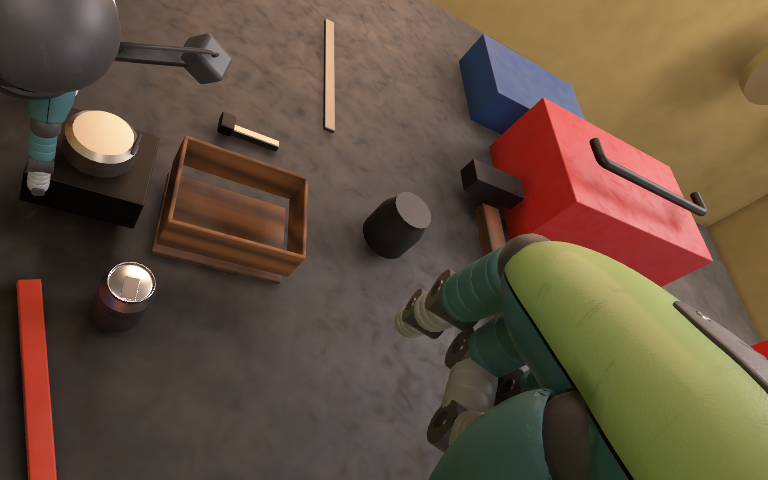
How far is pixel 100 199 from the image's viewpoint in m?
0.56

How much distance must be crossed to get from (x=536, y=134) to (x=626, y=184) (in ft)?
0.68

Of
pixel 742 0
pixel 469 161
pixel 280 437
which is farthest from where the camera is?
pixel 742 0

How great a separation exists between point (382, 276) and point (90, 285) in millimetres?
388

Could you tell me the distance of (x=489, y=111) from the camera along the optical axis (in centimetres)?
117.4

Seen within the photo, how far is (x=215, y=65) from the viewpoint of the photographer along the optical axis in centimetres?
36.9

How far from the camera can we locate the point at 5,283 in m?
0.53

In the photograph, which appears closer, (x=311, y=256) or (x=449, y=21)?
(x=311, y=256)

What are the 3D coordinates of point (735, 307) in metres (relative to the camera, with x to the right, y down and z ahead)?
(2.354, 0.452, 3.650)

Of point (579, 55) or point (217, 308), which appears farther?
point (579, 55)

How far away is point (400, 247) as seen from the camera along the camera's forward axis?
81.1cm

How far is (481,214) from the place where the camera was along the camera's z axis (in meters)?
1.00

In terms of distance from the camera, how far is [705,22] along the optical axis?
2.61 metres

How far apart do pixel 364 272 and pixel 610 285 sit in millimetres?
692

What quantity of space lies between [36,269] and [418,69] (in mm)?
858

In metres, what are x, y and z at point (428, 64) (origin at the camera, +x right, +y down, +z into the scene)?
(0.099, -0.391, 1.215)

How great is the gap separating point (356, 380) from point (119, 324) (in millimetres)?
291

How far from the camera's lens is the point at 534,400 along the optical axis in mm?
97

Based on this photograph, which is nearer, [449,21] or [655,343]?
[655,343]

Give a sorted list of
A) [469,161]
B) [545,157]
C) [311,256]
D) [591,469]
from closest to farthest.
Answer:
[591,469]
[311,256]
[545,157]
[469,161]

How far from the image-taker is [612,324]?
9.7 cm

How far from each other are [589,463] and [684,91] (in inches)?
133.91

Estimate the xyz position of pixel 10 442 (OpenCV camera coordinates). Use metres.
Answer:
(-0.322, 0.175, 0.470)
